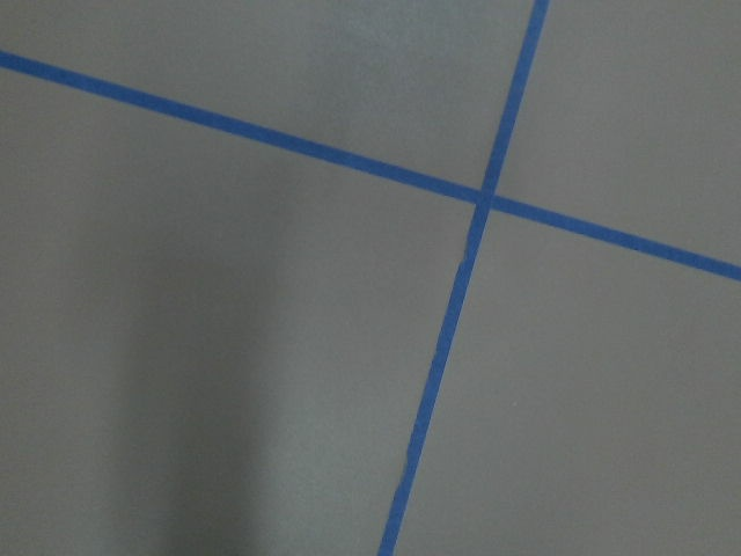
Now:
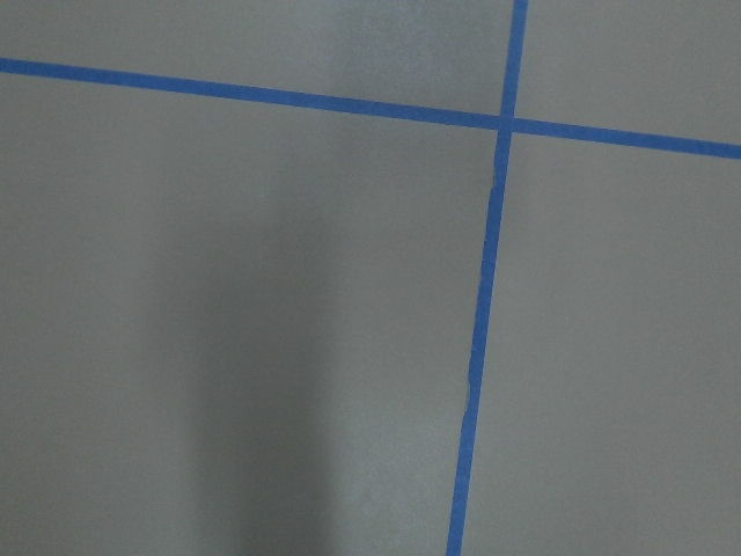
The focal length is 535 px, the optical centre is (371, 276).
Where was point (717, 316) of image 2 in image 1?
[658, 422]
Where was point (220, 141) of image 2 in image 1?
[182, 169]
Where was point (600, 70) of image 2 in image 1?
[586, 160]
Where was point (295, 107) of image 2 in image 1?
[269, 145]
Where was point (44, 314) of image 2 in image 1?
out of view
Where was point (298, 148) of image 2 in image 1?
[265, 190]
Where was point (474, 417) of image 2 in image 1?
[407, 494]
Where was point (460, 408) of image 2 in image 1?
[395, 483]
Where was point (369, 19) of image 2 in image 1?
[362, 65]
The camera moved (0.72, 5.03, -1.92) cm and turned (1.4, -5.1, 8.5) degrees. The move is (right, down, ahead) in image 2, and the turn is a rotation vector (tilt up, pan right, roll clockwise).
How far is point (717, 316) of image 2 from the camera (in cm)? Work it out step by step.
In image 1: (658, 422)
Lens distortion: small
Without the rotation = (658, 422) rotated by (-1.4, 5.1, -8.5) degrees = (746, 394)
Shift in y = 394 - 316 = 78 px
Pixels from centre = 394 - 276 = 118 px
Depth = (focal length · move down - pixels from centre · move ahead) / shift = (535 · 5.03 - 118 · (-1.92)) / 78 = (2691.05 - (-226.56)) / 78 = 2917.61 / 78 = 37.4 cm
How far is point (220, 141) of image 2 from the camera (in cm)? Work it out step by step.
In image 1: (182, 169)
Lens distortion: small
Without the rotation = (182, 169) rotated by (-1.4, 5.1, -8.5) degrees = (222, 210)
Shift in y = 210 - 141 = 69 px
Pixels from centre = 210 - 276 = -66 px
Depth = (focal length · move down - pixels from centre · move ahead) / shift = (535 · 5.03 - (-66) · (-1.92)) / 69 = (2691.05 - 126.72) / 69 = 2564.33 / 69 = 37.2 cm
